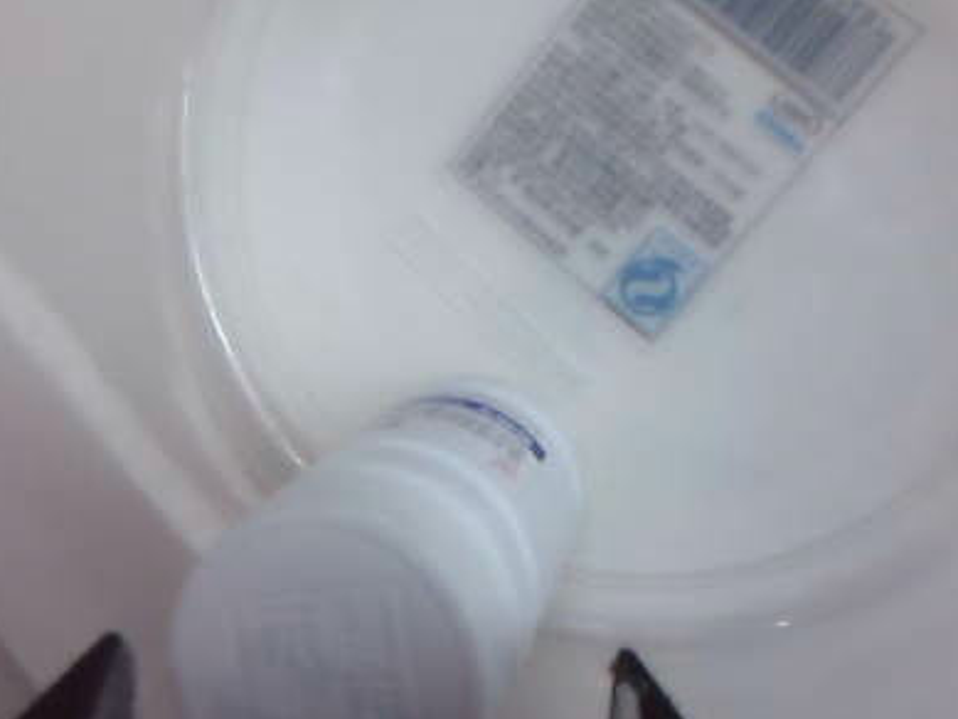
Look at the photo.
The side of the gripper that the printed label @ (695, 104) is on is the right.
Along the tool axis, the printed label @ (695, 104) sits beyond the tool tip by 3.5 in.
